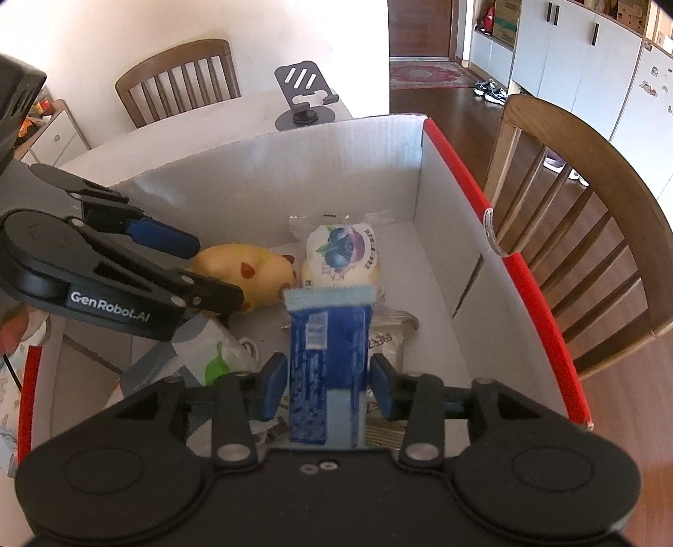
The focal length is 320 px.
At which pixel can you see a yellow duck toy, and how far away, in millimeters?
(246, 276), 197 millimeters

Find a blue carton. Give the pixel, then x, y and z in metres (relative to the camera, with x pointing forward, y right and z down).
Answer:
(328, 362), at (0.134, -0.003, 0.038)

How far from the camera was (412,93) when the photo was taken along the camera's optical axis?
1.949 metres

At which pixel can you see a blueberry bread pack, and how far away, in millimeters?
(343, 259), 210 millimeters

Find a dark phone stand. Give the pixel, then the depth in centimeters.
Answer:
(304, 100), 34.7 centimeters

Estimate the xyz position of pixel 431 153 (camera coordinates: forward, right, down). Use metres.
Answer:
(0.196, 0.063, -0.080)

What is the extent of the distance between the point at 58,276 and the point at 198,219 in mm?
161

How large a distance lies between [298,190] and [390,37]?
2782mm

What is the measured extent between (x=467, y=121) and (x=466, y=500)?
213.0cm

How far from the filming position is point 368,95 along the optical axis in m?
1.136

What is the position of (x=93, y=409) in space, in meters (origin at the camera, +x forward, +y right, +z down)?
(0.162, -0.172, 0.095)

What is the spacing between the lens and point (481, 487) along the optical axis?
0.140 ft

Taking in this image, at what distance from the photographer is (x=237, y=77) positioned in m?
0.977

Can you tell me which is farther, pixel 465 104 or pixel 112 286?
pixel 465 104

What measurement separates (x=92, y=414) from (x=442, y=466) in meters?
0.228

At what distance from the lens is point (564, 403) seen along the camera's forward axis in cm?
9.7

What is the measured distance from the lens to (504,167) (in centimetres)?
52.8

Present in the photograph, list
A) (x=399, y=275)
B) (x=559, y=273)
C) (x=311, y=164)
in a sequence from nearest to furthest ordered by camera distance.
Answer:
1. (x=311, y=164)
2. (x=399, y=275)
3. (x=559, y=273)

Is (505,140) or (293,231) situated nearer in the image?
(293,231)

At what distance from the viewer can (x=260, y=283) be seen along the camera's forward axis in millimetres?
203

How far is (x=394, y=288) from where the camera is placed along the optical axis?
24.3 centimetres
